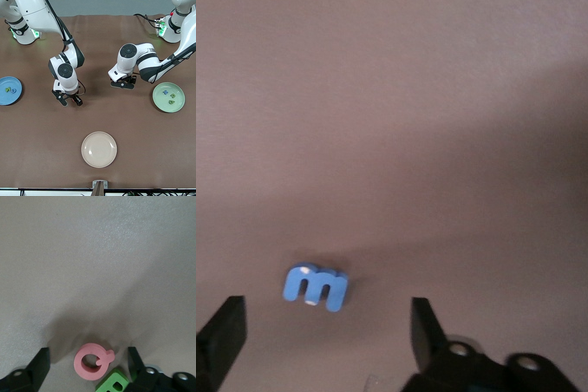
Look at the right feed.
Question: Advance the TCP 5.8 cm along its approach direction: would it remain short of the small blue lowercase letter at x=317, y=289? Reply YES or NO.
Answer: NO.

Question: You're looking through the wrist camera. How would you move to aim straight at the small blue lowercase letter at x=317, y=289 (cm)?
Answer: 0.9 cm to the left, then 0.1 cm up.

